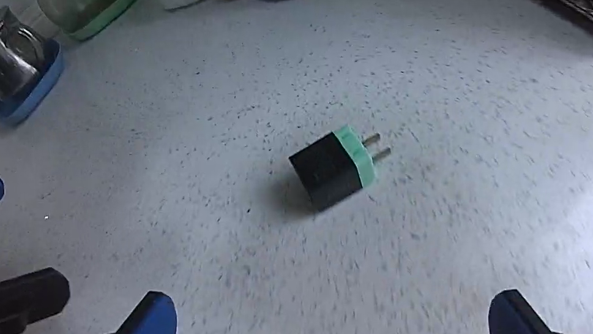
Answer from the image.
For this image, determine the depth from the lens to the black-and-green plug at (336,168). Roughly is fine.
around 7 inches

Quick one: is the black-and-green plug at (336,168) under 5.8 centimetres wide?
yes

